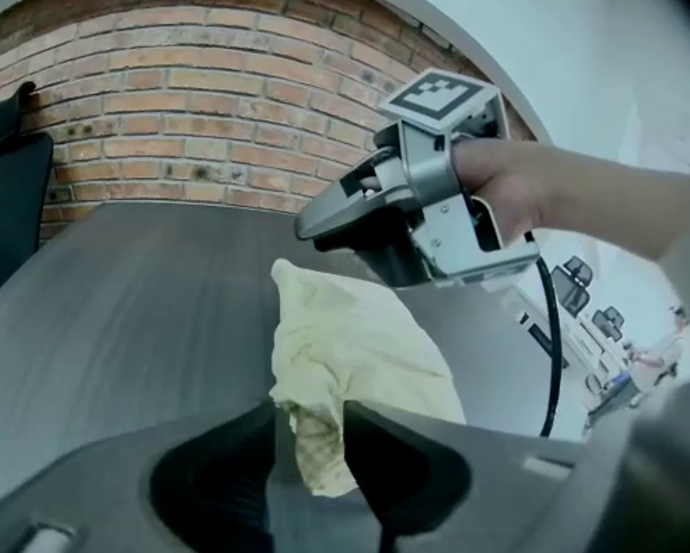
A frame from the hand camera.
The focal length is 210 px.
What's the distance from my viewpoint to pixel (x=454, y=179) in meters? 0.120 metres.
Range to pixel (x=462, y=196) in meters? 0.124 metres.
is pixel (x=119, y=326) behind pixel (x=149, y=177) depth-wise No.
